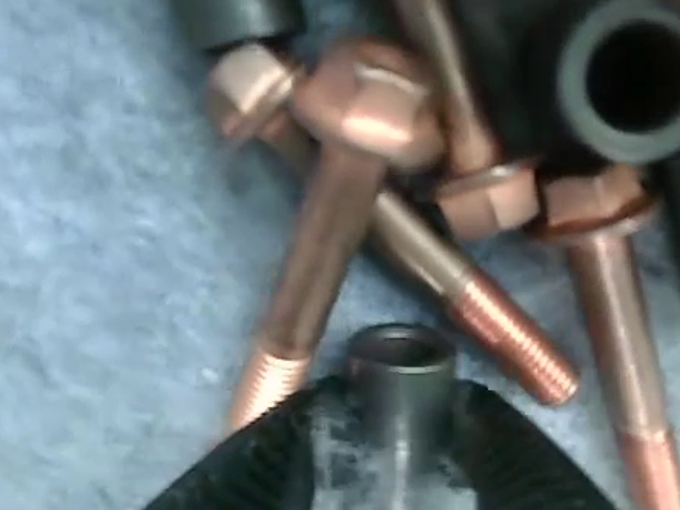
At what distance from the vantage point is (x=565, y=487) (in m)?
0.092

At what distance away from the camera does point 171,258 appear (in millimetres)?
118

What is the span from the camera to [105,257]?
4.70 inches

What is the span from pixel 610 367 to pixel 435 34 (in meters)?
0.058

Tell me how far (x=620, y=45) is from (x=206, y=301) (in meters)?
0.076

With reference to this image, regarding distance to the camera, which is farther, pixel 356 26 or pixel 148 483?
pixel 148 483

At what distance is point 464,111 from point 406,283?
3.2 cm

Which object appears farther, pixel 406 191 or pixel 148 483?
pixel 148 483

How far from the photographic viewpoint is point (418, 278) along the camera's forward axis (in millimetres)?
106

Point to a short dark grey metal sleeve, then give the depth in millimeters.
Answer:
[398, 472], 104 millimeters

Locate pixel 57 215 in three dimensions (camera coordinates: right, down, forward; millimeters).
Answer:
(-46, -6, 118)

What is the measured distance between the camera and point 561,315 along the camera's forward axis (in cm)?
11.4

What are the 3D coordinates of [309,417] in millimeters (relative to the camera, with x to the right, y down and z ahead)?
(-5, 25, 108)

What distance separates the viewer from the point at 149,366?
0.124m

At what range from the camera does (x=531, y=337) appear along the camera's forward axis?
4.31 inches

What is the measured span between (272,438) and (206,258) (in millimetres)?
32

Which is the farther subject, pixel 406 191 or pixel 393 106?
pixel 406 191

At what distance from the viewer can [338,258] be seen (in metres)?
0.097
